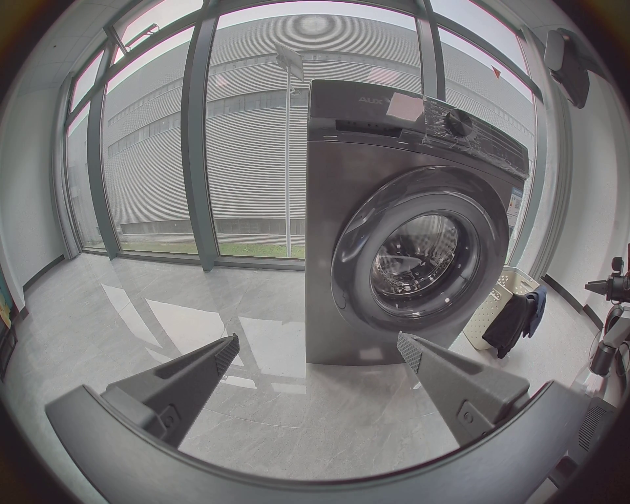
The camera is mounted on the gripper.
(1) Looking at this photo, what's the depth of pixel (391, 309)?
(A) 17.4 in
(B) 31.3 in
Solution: A
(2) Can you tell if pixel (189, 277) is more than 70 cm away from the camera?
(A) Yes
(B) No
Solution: A
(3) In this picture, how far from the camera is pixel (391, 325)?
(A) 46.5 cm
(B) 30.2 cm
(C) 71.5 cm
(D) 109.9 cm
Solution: A
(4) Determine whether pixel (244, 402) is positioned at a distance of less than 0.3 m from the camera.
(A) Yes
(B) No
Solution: B
